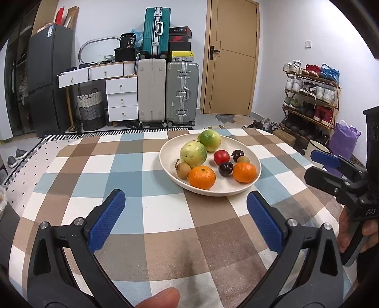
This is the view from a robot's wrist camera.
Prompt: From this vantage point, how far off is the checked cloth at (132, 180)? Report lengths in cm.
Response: 27.4 centimetres

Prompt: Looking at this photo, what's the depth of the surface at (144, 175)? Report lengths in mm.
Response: 291 millimetres

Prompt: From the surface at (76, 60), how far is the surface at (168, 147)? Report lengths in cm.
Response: 264.9 centimetres

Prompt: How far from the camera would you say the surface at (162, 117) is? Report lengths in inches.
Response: 73.3 inches

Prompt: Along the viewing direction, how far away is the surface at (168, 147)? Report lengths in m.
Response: 0.346 metres

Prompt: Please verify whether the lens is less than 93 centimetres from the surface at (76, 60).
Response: no

